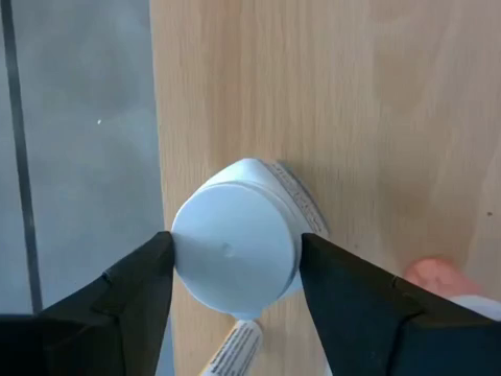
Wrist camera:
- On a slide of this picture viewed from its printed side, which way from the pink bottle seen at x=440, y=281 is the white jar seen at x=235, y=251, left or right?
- Left
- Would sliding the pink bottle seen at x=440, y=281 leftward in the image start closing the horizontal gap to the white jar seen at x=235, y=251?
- Yes
